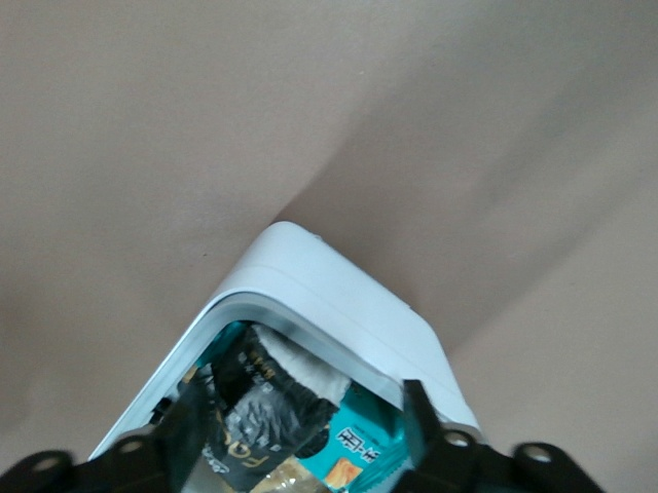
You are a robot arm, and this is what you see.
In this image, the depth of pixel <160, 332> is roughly 11.7 inches.
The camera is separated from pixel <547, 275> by 10.6 inches.
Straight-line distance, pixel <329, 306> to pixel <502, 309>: 6.3 inches.
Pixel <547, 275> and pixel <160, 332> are 11.0 inches apart.
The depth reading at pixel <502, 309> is 11.0 inches.
